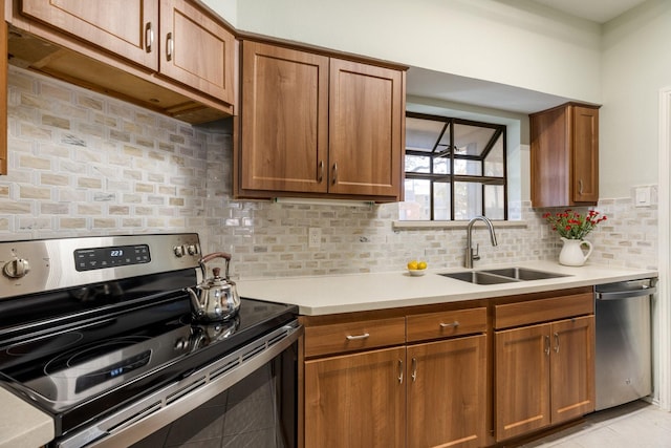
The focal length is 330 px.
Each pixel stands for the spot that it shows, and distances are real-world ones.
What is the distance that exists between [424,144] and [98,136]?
2064 mm

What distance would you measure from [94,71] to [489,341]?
2033 millimetres

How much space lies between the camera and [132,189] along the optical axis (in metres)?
1.45

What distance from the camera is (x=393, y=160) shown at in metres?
1.84

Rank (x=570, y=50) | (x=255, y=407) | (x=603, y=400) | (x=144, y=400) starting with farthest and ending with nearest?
(x=570, y=50) → (x=603, y=400) → (x=255, y=407) → (x=144, y=400)

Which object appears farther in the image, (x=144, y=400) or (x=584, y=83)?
(x=584, y=83)

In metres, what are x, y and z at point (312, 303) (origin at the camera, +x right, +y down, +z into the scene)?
(-0.09, 0.33, 1.39)

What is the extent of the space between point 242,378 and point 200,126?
1.31m

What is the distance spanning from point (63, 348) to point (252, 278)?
102 centimetres

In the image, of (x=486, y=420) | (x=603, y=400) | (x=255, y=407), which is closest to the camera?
(x=255, y=407)

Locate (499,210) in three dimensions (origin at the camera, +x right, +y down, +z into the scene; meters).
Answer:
(1.39, -0.12, 2.81)

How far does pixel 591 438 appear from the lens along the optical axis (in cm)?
191

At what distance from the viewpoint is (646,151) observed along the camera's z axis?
7.48ft

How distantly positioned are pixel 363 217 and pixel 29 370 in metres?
1.69

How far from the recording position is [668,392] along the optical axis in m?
2.17

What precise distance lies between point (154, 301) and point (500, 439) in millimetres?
1787

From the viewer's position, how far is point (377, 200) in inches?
73.4

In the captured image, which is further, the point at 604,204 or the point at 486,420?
the point at 604,204

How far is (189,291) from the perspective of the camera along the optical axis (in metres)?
1.16

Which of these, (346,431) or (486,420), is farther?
(486,420)

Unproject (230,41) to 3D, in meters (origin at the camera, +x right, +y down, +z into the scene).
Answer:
(-0.48, -0.83, 1.51)

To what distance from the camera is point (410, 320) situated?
59.0 inches

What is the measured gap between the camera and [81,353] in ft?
2.91
